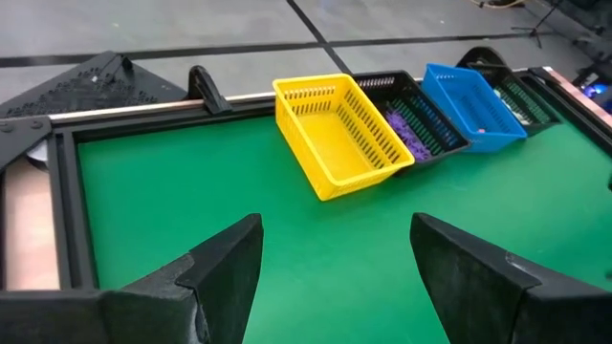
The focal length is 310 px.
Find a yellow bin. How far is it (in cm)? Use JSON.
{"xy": [349, 149], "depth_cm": 38.9}
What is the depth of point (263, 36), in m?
1.889
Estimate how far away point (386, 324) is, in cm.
28.0
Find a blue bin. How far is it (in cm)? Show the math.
Pixel: (455, 86)
Edge pixels: (442, 65), (500, 147)
Span in the image = √((500 − 442)² + (147 − 65)²) = 100 px
Actual span ≈ 15.2 cm
Depth = focal length × actual span / span in the image = 310 × 15.2 / 100 = 47.1 cm
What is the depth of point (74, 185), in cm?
25.8
